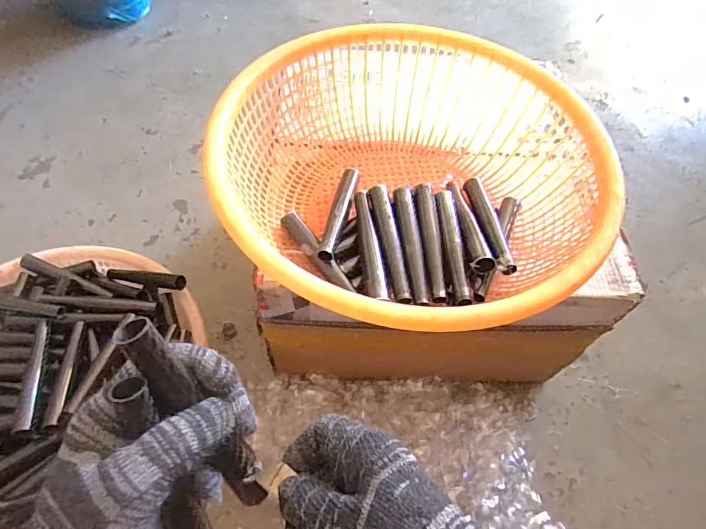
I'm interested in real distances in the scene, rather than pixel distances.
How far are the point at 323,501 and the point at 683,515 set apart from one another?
0.70 meters

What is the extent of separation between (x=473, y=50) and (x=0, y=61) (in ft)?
3.80

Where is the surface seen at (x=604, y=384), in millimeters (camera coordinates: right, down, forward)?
(418, 200, 759)

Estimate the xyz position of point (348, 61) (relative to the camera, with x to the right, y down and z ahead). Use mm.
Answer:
(-6, -257, 578)

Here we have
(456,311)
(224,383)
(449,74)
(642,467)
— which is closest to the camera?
(224,383)

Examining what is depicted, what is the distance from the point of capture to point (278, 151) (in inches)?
22.39

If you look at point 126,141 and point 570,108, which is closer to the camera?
point 570,108

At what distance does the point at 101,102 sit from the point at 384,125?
2.496 feet

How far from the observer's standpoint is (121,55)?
44.22 inches

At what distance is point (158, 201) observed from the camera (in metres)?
0.91

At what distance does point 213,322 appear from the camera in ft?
2.60

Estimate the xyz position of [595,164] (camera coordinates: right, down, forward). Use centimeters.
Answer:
(25.0, -10.4, 47.1)

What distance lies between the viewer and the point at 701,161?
3.410ft

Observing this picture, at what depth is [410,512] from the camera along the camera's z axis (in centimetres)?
22.1

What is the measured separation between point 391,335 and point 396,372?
0.201 feet

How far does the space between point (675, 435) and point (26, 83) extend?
1.48 metres

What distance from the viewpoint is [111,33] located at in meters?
1.17

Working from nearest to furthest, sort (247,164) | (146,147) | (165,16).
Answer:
(247,164)
(146,147)
(165,16)

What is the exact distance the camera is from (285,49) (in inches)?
20.38

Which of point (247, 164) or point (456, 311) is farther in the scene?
point (247, 164)

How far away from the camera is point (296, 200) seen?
0.57 metres

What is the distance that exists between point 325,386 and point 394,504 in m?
0.47

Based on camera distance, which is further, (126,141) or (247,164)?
(126,141)
